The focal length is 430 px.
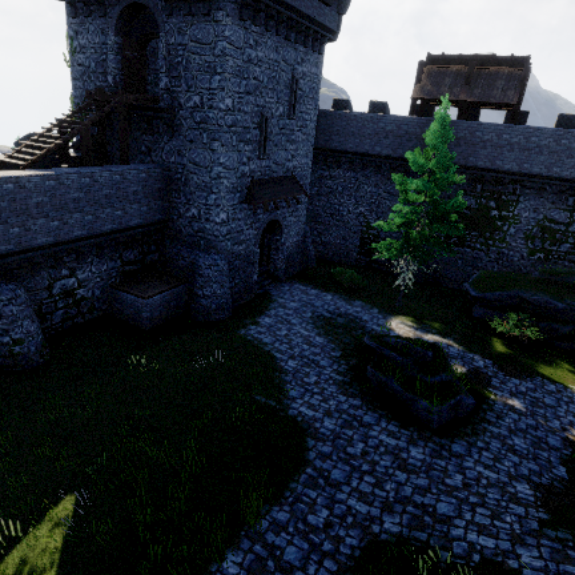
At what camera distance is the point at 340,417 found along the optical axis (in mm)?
14211

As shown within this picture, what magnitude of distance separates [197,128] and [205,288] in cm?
728

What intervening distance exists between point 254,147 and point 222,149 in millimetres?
2509

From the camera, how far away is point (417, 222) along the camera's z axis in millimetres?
22462

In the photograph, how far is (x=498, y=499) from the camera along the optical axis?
10.9 meters

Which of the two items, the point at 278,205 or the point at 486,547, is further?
the point at 278,205

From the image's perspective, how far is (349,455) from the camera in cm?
1258

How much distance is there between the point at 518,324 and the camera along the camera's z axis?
2133 centimetres

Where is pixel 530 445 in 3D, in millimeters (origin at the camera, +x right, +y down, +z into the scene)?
(7864, 5129, 13954)

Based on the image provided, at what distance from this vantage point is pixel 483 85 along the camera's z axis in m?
26.1

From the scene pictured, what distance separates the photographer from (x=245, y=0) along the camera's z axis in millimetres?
17302

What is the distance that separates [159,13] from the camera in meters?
18.3

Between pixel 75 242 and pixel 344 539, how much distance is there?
567 inches

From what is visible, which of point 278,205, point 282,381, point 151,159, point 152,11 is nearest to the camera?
point 282,381

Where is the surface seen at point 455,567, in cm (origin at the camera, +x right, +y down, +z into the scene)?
(357, 596, 908)

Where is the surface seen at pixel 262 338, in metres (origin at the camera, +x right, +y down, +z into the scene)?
(-1.12, 2.30, 18.93)

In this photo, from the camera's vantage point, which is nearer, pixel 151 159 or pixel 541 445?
pixel 541 445

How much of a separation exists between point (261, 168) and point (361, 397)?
1272cm

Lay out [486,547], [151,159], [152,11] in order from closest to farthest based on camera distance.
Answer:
[486,547] < [152,11] < [151,159]

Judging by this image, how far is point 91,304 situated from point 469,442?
632 inches

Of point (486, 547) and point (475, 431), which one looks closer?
point (486, 547)

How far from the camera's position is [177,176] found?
20407 mm

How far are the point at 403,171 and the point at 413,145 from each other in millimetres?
1789
